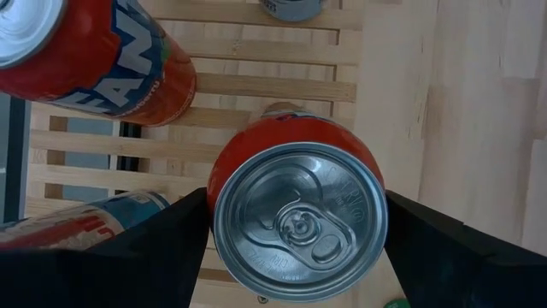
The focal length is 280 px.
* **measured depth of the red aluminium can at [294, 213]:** 3.4 in
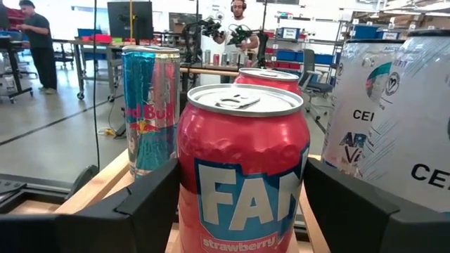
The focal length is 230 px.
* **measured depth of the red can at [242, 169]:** 3.5 in
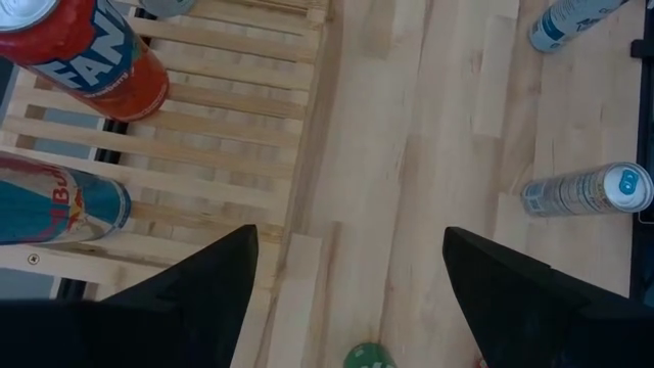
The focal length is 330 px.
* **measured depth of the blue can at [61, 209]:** 7.7 in
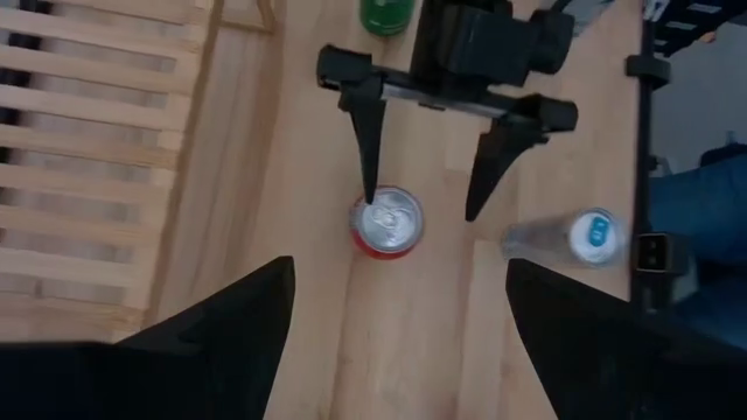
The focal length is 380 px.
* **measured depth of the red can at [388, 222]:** 12.2 in
